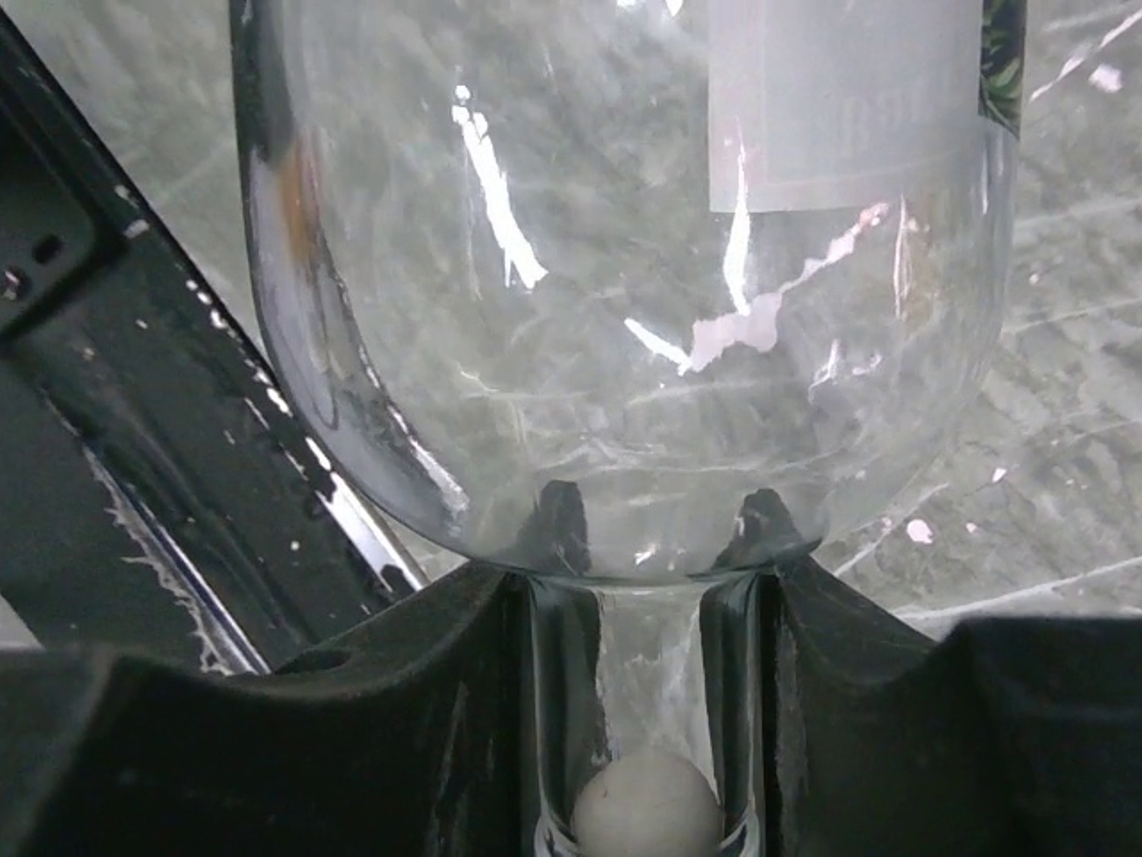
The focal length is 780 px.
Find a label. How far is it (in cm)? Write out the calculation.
Location: (844, 75)
Opposite edges: (711, 106), (980, 106)
Apparent size = 980 - 711 = 269 px
Real size ≈ 3.5 cm
Distance from the camera = focal length * real size / apparent size = 780 * 3.5 / 269 = 10.1 cm
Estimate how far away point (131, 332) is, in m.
0.249
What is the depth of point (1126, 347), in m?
0.226
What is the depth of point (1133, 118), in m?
0.222
